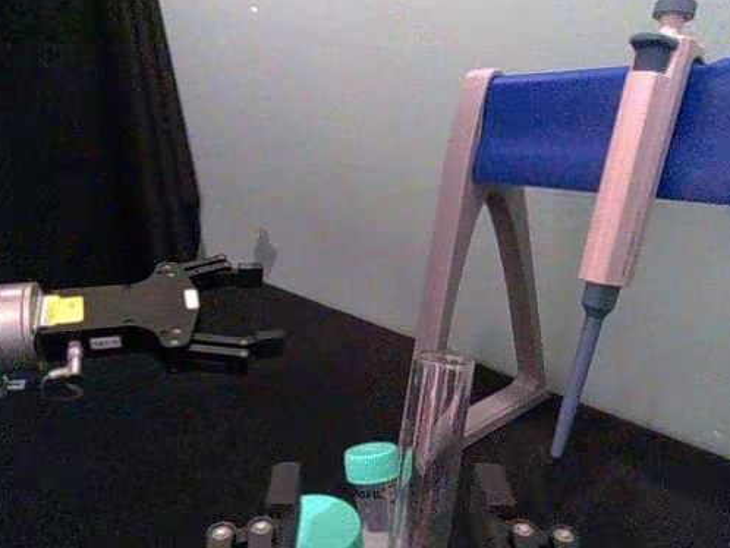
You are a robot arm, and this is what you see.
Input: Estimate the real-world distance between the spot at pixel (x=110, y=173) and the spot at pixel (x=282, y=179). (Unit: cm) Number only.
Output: 35.3
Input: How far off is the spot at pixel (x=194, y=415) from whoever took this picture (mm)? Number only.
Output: 499
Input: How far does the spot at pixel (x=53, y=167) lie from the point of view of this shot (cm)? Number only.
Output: 89.5
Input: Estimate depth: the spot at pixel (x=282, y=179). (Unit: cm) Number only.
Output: 78.3
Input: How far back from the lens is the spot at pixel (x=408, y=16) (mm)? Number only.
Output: 555
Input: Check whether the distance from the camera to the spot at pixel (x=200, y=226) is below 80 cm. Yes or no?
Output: no
